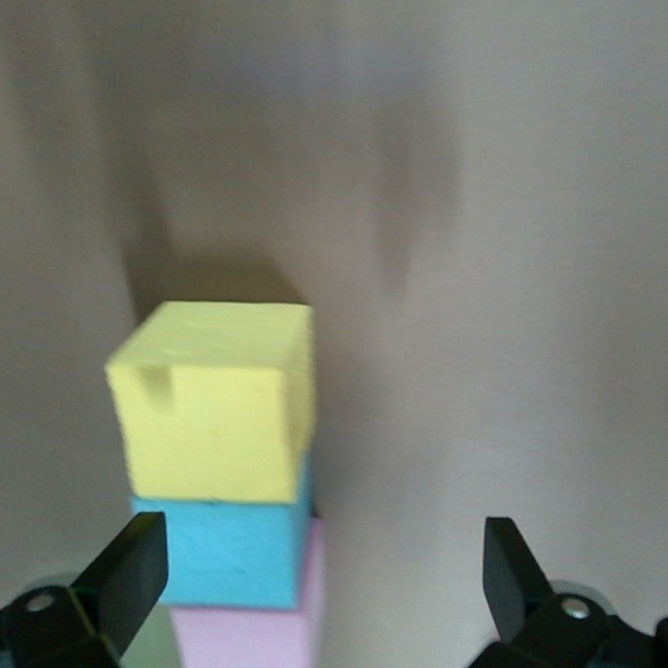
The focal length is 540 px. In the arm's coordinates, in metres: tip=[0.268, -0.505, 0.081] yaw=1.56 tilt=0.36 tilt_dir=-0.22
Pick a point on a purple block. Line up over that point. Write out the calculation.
Purple block: pixel (215, 636)
Spot straight below the gripper: (352, 391)
Error right in the image ≈ -0.059 m
Error up in the image ≈ -0.094 m
Image right, in the arm's axes = (cos(yaw), sin(yaw)) = (cos(1.56), sin(1.56)) = (0.011, 1.000)
Image up, in the arm's axes = (-sin(yaw), cos(yaw)) = (-1.000, 0.011)
Move = error right × image right + error up × image up = -0.059 × (0.011, 1.000) + (-0.094) × (-1.000, 0.011) = (0.093, -0.060) m
New position = tip + move = (0.268, -0.505) + (0.093, -0.060) = (0.361, -0.565) m
Length of the move = √(0.093² + (-0.060)²) = 0.111 m
Lined up before the move (within 0.02 m)? 0.111 ≥ 0.02, so no
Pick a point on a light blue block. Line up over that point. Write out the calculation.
Light blue block: pixel (234, 553)
Spot straight below the gripper: (352, 391)
Error right in the image ≈ -0.045 m
Error up in the image ≈ -0.042 m
Image right, in the arm's axes = (cos(yaw), sin(yaw)) = (cos(1.56), sin(1.56)) = (0.011, 1.000)
Image up, in the arm's axes = (-sin(yaw), cos(yaw)) = (-1.000, 0.011)
Move = error right × image right + error up × image up = -0.045 × (0.011, 1.000) + (-0.042) × (-1.000, 0.011) = (0.042, -0.045) m
New position = tip + move = (0.268, -0.505) + (0.042, -0.045) = (0.310, -0.550) m
Length of the move = √(0.042² + (-0.045)²) = 0.062 m
Lined up before the move (within 0.02 m)? 0.062 ≥ 0.02, so no
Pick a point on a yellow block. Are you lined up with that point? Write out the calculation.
Yellow block: pixel (212, 386)
Spot straight below the gripper: (352, 391)
Error right in the image ≈ -0.042 m
Error up in the image ≈ 0.036 m
Image right, in the arm's axes = (cos(yaw), sin(yaw)) = (cos(1.56), sin(1.56)) = (0.011, 1.000)
Image up, in the arm's axes = (-sin(yaw), cos(yaw)) = (-1.000, 0.011)
Move = error right × image right + error up × image up = -0.042 × (0.011, 1.000) + 0.036 × (-1.000, 0.011) = (-0.036, -0.042) m
New position = tip + move = (0.268, -0.505) + (-0.036, -0.042) = (0.232, -0.547) m
Length of the move = √((-0.036)² + (-0.042)²) = 0.055 m
Lined up (within 0.02 m)? 0.055 ≥ 0.02, so no
